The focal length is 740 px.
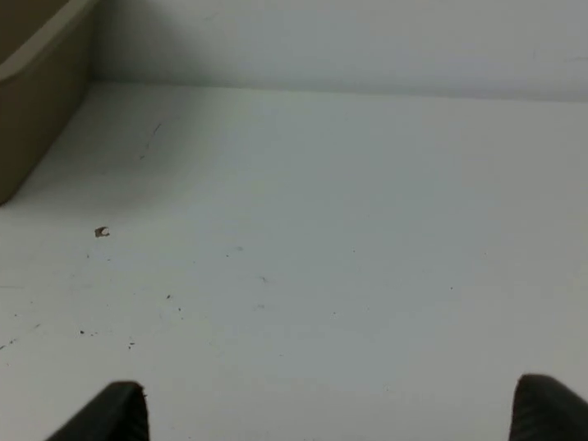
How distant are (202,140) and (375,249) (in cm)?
16.9

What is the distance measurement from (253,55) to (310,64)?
0.04 m

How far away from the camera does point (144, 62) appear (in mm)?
599

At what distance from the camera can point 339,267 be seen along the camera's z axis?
1.314 feet

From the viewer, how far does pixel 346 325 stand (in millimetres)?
363

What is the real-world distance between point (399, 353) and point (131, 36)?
14.20 inches

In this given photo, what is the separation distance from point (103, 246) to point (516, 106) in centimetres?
32.9

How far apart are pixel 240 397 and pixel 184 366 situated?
33mm

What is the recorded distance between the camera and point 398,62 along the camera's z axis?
0.58 m

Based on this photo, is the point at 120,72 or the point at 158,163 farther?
the point at 120,72

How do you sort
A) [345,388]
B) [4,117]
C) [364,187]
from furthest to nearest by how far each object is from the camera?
[364,187]
[4,117]
[345,388]

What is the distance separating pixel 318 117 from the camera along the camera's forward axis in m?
0.55

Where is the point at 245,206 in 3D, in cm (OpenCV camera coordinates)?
(-2.9, -0.8, 45.1)

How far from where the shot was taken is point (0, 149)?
418mm

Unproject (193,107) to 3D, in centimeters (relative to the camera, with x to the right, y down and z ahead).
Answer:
(-7.5, -8.4, 56.2)

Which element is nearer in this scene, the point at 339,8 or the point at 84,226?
the point at 84,226

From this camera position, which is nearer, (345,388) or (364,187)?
(345,388)

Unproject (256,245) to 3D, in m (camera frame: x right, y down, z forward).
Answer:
(-0.021, 0.014, 0.418)

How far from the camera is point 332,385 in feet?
1.08

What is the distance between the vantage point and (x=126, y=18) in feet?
1.90

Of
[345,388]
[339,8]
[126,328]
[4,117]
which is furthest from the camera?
[339,8]

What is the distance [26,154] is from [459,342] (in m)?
0.28

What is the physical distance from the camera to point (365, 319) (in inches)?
14.46
